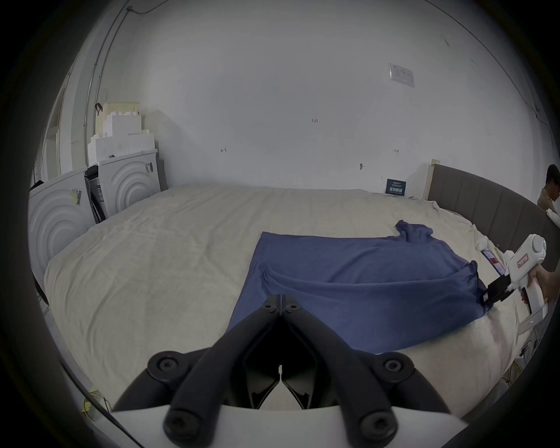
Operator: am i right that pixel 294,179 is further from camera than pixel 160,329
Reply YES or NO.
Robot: YES.
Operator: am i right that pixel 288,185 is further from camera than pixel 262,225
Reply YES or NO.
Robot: YES.
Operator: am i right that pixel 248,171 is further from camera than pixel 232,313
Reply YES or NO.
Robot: YES.
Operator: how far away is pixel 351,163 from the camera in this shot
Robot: About 1.012 metres.
